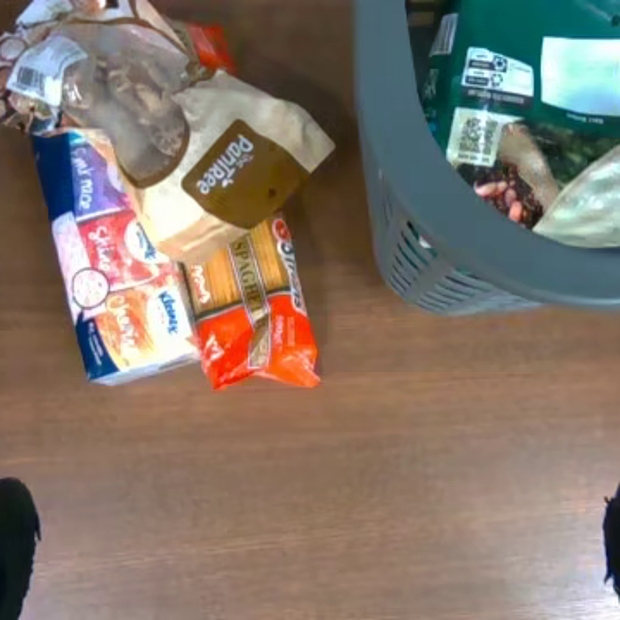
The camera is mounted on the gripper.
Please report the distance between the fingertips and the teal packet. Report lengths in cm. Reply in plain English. roughly 33.1 centimeters
